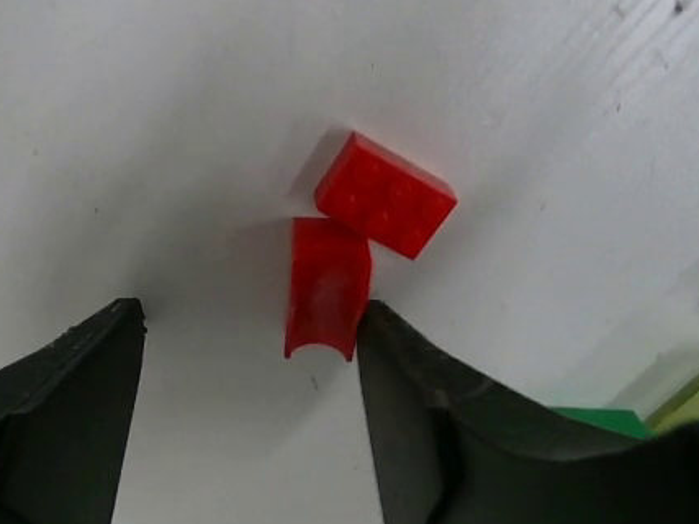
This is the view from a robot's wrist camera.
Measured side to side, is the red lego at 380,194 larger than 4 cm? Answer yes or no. no
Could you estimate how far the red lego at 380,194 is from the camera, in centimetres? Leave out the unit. 12.7
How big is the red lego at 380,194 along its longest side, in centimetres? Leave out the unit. 2.5
